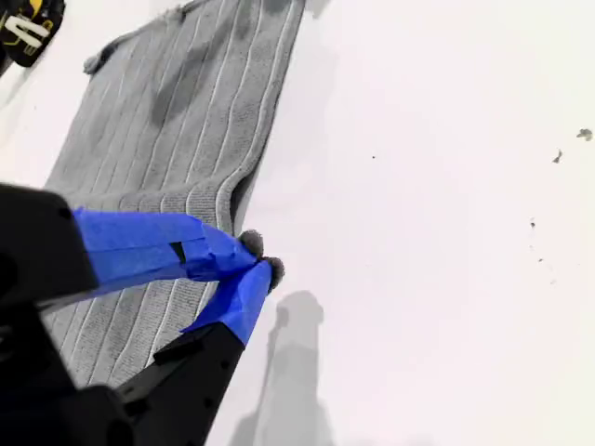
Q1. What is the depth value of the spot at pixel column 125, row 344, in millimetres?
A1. 197 mm

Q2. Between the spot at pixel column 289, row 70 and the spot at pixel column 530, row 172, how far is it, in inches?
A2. 4.9 in

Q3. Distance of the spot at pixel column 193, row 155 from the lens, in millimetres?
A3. 222 mm

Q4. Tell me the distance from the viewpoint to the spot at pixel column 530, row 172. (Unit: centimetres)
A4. 12.2 cm

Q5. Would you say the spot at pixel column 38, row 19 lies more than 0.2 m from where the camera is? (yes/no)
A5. yes

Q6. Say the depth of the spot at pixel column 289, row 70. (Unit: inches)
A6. 8.0 in

